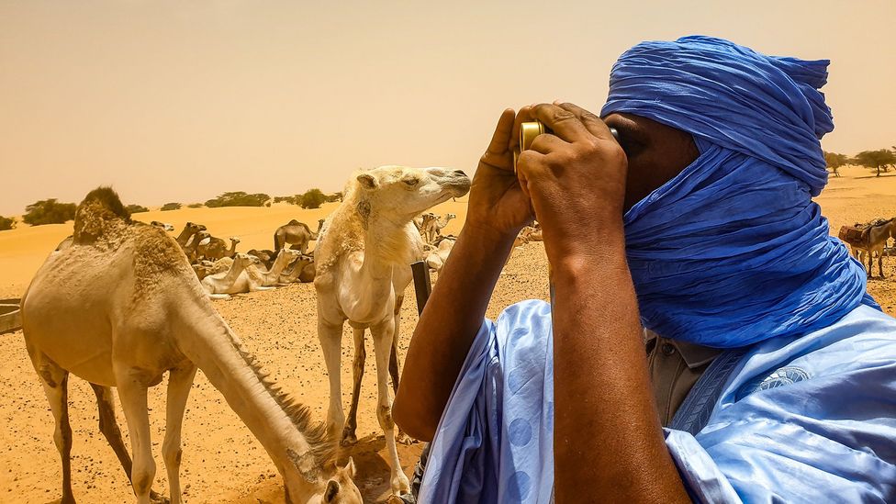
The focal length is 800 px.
If I'm looking through this camera, how far away is the white camel at [146, 339], in metres?

4.30 m

